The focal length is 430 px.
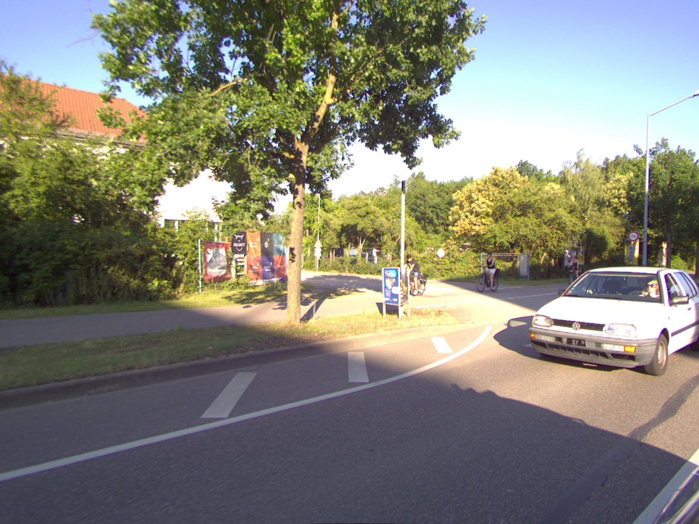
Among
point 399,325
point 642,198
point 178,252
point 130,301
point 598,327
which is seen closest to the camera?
point 598,327

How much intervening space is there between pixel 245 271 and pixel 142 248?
19.6 ft

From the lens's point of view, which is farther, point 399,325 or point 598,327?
point 399,325

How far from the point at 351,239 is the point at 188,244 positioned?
25.8 metres

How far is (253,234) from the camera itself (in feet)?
67.0

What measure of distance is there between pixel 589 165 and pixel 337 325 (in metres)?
57.0

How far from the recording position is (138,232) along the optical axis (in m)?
14.6

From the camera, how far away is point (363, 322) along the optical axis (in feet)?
31.5

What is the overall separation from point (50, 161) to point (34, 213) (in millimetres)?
1728

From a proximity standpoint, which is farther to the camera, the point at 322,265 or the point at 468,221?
the point at 322,265

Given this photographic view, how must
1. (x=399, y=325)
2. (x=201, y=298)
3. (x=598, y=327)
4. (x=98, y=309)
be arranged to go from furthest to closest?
(x=201, y=298), (x=98, y=309), (x=399, y=325), (x=598, y=327)

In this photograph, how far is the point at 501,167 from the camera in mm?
35655

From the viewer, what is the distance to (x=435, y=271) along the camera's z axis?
100 feet

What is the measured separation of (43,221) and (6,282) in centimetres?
228

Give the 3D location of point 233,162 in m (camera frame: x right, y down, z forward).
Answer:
(-2.21, -1.83, 8.33)

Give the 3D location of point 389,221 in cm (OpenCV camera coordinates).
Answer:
(335, -321, 3552)

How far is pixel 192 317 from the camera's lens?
9.94 meters

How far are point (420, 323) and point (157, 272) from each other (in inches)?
355

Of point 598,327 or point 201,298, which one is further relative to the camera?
point 201,298

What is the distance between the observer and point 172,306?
12.0 m

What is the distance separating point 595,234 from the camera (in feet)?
124

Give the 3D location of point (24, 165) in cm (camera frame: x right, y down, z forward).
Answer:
(-960, -274, 1296)

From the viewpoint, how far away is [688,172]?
2594cm
